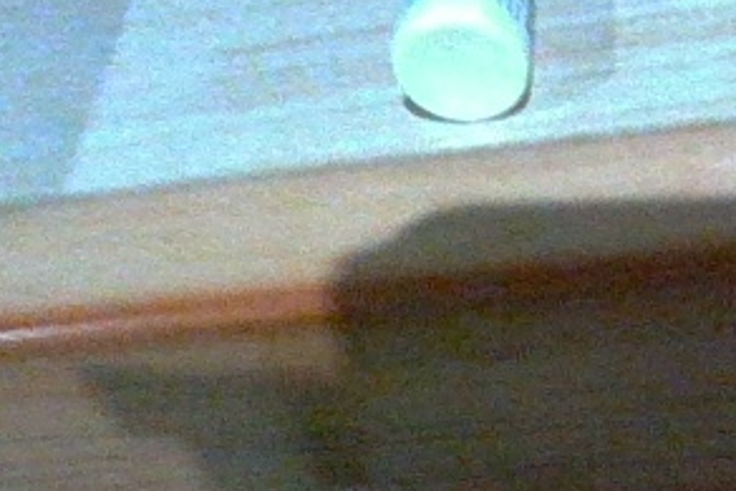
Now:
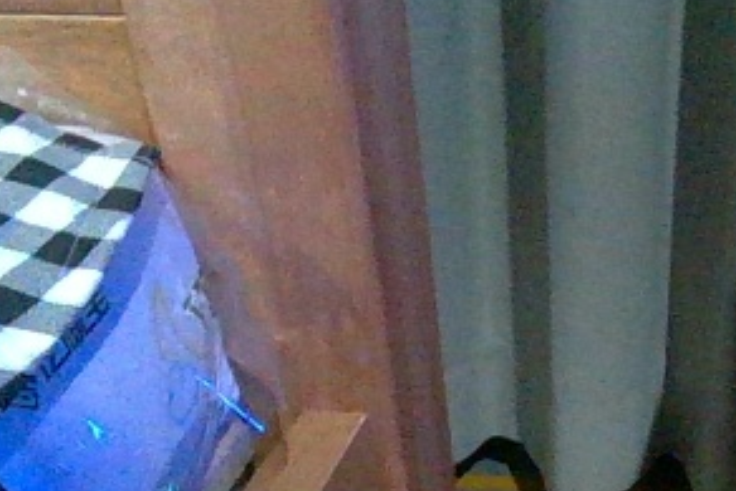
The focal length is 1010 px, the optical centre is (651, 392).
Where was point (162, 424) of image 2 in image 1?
out of view
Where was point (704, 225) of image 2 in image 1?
out of view
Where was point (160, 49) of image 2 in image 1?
out of view
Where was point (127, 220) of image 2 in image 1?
out of view
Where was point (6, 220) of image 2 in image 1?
out of view
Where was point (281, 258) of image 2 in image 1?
out of view
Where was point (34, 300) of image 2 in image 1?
out of view
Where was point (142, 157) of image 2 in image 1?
out of view
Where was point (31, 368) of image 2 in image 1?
out of view
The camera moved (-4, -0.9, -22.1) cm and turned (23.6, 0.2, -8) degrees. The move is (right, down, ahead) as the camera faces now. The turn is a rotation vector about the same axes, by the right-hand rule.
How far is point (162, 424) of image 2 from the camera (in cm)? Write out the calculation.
In image 1: out of view, so can't triangulate
Estimated depth ≈ 24.0 cm
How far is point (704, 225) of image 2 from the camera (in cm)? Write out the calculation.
In image 1: out of view, so can't triangulate
Estimated depth ≈ 76.0 cm
